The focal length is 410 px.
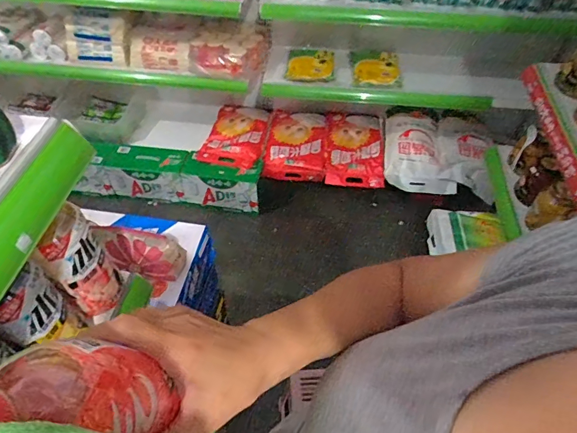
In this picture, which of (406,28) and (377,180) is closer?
(406,28)

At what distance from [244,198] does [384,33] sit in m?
0.890

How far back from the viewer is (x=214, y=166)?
1.850m

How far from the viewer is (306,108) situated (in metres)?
2.083

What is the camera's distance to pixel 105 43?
5.521 ft

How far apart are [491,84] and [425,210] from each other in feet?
1.922

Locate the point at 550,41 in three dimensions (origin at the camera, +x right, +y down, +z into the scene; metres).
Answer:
(0.946, -0.630, 1.495)

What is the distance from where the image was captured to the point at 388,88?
160.4 centimetres

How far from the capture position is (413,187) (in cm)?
185.7

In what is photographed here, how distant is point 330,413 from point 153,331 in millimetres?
157

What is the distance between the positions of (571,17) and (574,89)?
50.0 cm

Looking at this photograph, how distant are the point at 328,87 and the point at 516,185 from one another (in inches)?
30.58

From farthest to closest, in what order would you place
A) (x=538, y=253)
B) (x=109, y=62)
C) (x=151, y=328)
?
(x=109, y=62)
(x=538, y=253)
(x=151, y=328)

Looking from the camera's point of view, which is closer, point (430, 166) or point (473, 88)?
point (473, 88)

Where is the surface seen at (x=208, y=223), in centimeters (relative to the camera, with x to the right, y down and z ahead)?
(-40.0, 3.3, 207.6)

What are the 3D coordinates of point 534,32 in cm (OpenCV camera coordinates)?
(86.1, -64.4, 144.8)

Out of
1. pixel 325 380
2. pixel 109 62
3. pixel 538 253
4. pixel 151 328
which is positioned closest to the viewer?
pixel 151 328

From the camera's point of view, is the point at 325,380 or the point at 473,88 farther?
the point at 473,88

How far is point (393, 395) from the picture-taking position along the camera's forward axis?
11.11 inches

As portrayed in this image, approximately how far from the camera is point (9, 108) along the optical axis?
224.5 centimetres

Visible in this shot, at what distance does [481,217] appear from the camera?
1.623 metres

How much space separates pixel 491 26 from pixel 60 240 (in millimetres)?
1485

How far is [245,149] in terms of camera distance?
6.257ft
